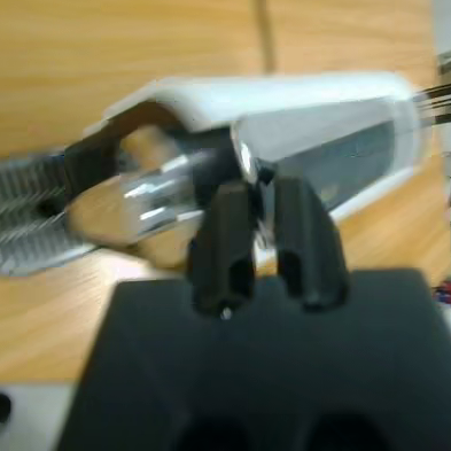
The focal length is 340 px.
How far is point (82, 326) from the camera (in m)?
0.298
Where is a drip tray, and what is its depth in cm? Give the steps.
Location: (12, 199)
Edges: (1, 160), (38, 270)
Span in pixels = √((38 - 1)² + (270 - 160)²) = 116 px
True span ≈ 8.4 cm
Depth = focal length × true span / span in pixels = 340 × 8.4 / 116 = 24.6 cm
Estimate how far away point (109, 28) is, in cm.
30.9
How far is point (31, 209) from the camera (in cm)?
24.9
